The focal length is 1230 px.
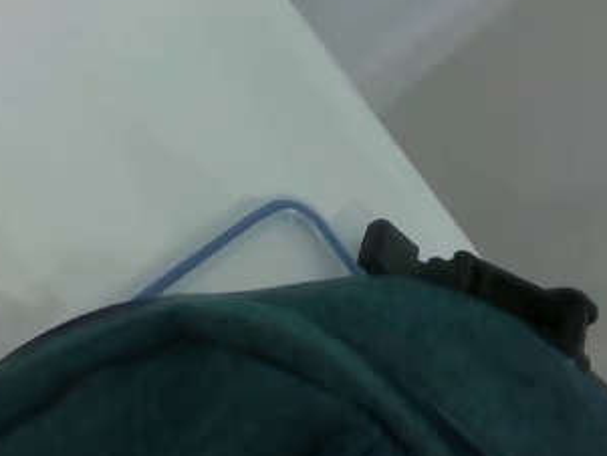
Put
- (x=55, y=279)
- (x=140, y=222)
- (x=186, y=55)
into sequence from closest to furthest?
(x=55, y=279)
(x=140, y=222)
(x=186, y=55)

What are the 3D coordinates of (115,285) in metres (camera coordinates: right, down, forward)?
(-0.075, 0.023, 0.489)

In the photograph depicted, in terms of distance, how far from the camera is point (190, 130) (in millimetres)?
618

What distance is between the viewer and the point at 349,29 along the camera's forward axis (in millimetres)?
1192

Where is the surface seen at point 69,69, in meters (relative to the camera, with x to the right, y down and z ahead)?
(-0.107, -0.073, 0.558)

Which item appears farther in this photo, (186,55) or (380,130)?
(380,130)

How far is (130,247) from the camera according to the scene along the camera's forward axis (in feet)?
1.686

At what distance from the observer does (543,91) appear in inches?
63.89

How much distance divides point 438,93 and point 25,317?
1281 mm

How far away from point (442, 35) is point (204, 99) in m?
0.887

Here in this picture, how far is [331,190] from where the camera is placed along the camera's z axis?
713mm

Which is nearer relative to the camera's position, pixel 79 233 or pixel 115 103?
pixel 79 233

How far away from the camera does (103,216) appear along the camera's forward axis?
0.512m

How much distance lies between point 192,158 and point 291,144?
115 mm

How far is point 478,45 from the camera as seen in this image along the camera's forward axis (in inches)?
64.50

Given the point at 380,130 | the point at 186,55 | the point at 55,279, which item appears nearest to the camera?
the point at 55,279

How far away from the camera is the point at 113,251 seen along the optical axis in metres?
0.502

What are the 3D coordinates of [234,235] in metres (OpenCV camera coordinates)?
(-0.033, 0.003, 0.592)

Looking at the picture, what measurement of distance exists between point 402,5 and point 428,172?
18.74 inches

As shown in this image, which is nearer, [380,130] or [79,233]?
[79,233]

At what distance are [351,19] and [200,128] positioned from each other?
562mm

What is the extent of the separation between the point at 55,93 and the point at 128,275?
0.095 m

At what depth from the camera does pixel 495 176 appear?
5.437ft
